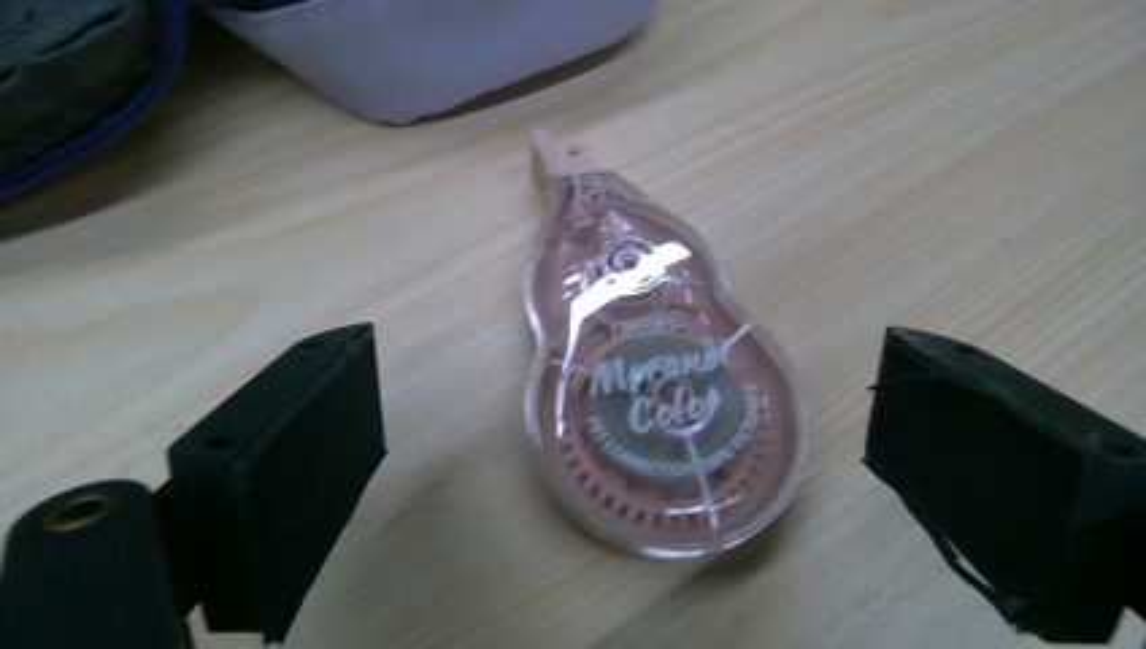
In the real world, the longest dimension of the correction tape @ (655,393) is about 69 mm.
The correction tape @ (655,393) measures 48 mm across.
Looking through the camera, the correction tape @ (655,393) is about 110 mm away.
